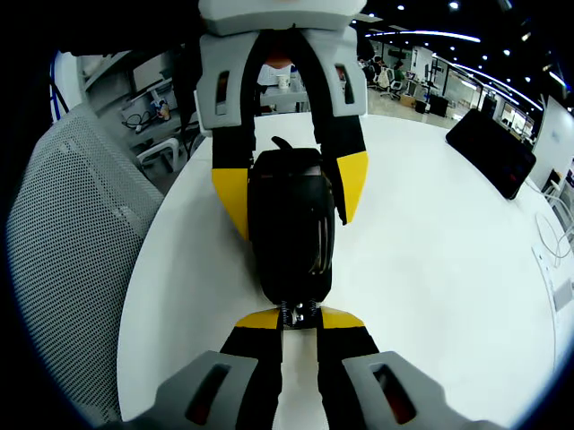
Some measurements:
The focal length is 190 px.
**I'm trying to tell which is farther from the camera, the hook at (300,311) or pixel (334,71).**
The hook at (300,311).

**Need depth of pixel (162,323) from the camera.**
112 millimeters.

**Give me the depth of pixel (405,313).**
113 millimeters.

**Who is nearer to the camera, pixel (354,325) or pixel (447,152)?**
Pixel (354,325).

